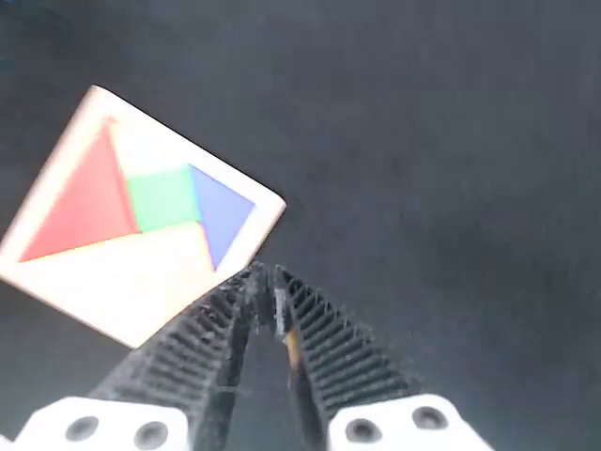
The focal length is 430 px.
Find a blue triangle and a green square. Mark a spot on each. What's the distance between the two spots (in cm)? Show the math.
Blue triangle: pixel (223, 209), depth ≈ 25.3 cm
Green square: pixel (163, 202), depth ≈ 24.9 cm
Gap in the image plane ≈ 3.5 cm
Depth gap = 25.3 - 24.9 = 0.4 cm
Distance = sqrt(gap in the image plane^2 + depth gap^2) = sqrt(3.5^2 + 0.4^2) = 3.5 cm
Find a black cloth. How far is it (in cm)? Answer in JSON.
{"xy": [424, 132], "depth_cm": 26.5}
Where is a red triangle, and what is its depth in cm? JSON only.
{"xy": [90, 211], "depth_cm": 24.6}
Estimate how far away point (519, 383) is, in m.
0.287
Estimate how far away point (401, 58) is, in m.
0.258
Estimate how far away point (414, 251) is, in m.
0.271
